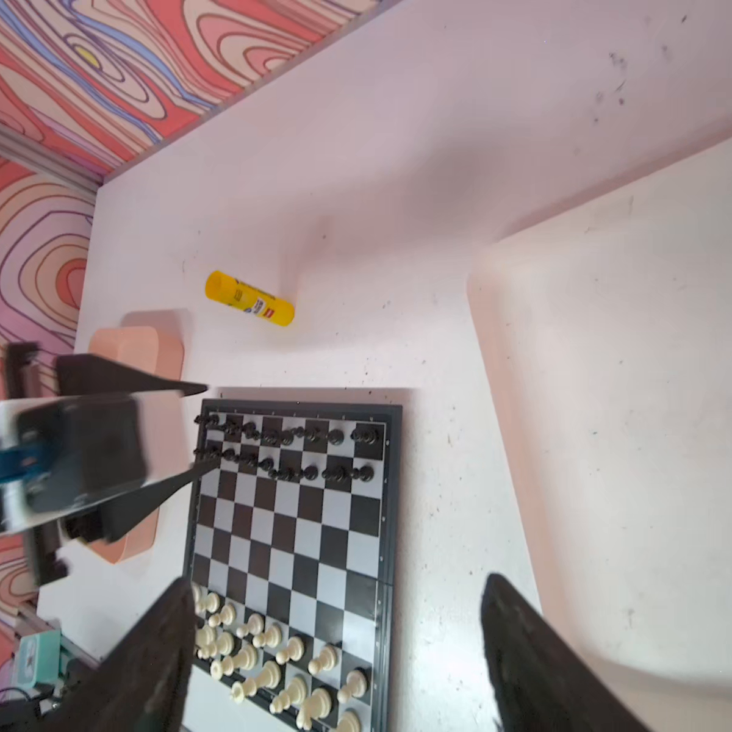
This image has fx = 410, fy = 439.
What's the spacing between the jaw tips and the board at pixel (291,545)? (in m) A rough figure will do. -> about 0.29 m
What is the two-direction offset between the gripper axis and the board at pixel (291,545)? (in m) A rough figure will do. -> 0.03 m left; 0.21 m down
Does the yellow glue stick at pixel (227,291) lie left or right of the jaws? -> left
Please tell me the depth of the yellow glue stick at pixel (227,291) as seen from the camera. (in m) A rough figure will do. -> about 0.36 m
